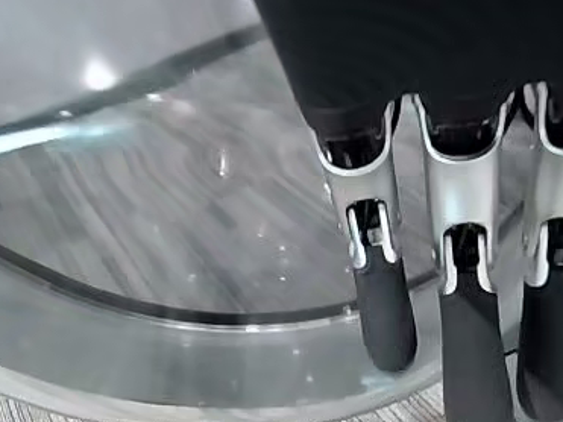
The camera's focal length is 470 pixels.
please estimate depth for pixel (381, 187)
10.5 cm
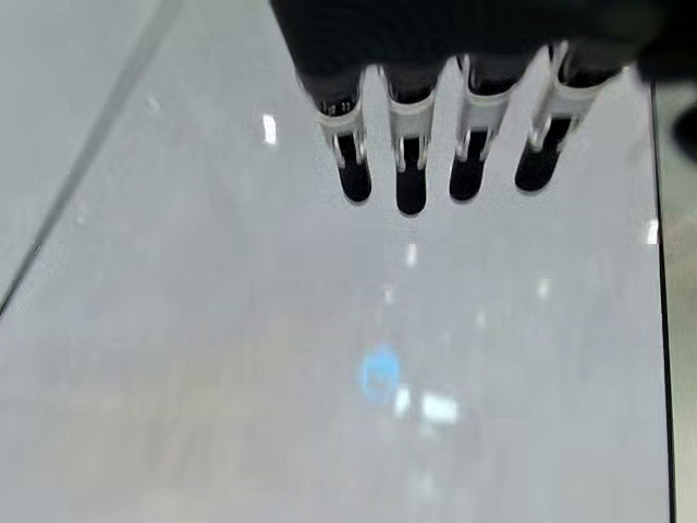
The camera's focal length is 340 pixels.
please estimate depth for pixel (358, 81)
6.1 cm
